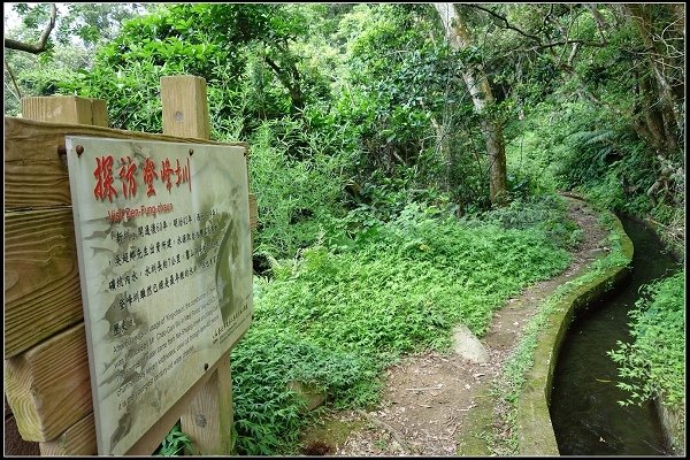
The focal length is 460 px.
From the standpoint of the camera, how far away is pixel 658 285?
610 centimetres

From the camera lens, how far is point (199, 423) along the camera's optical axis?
243 centimetres

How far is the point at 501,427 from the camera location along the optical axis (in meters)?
3.54

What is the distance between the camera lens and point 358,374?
3840 millimetres

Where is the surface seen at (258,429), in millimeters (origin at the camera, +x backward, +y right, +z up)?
(-2855, -537, -1234)

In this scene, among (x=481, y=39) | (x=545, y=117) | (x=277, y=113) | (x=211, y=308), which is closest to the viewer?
(x=211, y=308)

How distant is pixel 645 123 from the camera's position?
32.2 feet

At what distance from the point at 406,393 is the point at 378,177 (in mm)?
5727

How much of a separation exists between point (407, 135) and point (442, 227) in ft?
6.45

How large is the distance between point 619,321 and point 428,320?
135 inches

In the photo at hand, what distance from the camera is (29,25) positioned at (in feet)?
22.6

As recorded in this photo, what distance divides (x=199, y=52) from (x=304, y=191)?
2.49 meters

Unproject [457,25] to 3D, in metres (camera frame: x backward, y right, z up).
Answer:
(-9.71, 2.36, 4.29)

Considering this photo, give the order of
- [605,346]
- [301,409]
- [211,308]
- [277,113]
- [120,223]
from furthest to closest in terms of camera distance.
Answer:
[277,113]
[605,346]
[301,409]
[211,308]
[120,223]

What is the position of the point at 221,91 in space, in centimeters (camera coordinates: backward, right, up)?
(-663, -178, 199)

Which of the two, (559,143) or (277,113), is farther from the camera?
(559,143)

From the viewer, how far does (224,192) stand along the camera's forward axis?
227 centimetres

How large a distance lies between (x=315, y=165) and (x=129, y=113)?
2768 mm

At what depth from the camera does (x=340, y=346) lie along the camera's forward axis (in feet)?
14.0

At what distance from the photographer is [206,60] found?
22.2 ft

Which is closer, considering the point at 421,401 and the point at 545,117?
the point at 421,401

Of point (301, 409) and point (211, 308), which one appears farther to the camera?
point (301, 409)

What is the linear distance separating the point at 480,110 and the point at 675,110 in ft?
10.9
